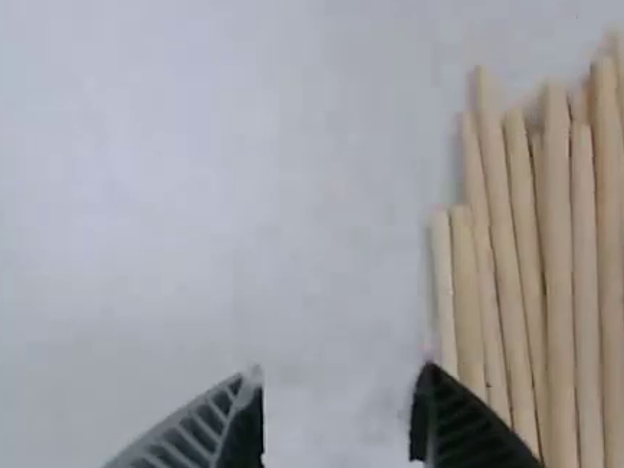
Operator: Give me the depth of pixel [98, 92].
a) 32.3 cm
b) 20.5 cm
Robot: b) 20.5 cm
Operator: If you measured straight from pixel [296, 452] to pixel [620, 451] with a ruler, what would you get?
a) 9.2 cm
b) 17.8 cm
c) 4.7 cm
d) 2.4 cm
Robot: a) 9.2 cm
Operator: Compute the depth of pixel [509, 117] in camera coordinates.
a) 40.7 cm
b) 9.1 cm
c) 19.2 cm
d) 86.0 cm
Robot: c) 19.2 cm
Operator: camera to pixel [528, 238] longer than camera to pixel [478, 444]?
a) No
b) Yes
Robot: b) Yes
